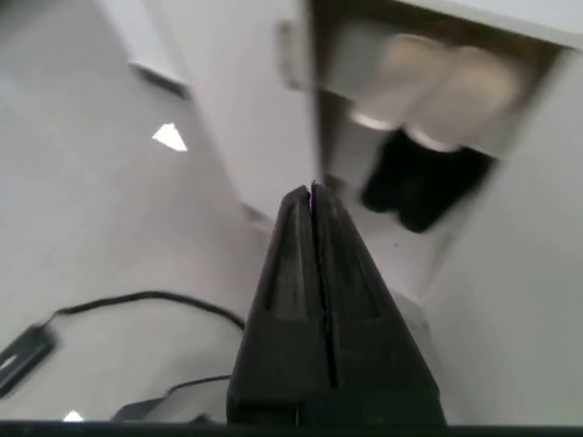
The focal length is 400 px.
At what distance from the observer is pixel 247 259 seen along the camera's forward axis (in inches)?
46.59

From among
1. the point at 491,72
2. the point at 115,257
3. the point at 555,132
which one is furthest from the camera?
the point at 115,257

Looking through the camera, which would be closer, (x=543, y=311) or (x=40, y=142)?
(x=543, y=311)

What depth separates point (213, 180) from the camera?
4.278 feet

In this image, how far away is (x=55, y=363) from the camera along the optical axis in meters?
1.15

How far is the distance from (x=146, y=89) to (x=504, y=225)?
55.62 inches

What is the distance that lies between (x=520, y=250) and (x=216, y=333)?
85.2 cm

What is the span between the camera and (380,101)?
57.2 cm

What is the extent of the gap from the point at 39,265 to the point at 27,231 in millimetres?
150

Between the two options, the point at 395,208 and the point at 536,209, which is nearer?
the point at 536,209

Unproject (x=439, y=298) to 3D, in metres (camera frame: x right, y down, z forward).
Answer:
(0.290, 0.157, 0.786)

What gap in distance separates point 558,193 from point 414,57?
0.29 m

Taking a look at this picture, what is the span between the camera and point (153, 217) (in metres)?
1.29

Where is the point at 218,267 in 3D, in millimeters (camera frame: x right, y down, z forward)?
(-222, 147, 1188)

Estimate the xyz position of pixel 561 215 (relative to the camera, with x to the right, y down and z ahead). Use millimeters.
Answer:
(269, -3, 398)

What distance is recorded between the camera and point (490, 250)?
0.55 m

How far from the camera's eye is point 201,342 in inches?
43.69

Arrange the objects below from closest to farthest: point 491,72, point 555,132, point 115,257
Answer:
1. point 555,132
2. point 491,72
3. point 115,257

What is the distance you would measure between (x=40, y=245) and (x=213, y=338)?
70.3 centimetres

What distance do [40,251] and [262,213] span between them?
79.0 centimetres

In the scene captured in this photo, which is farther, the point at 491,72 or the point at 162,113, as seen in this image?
the point at 162,113

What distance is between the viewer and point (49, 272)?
1269 mm

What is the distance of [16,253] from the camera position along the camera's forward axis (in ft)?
4.31
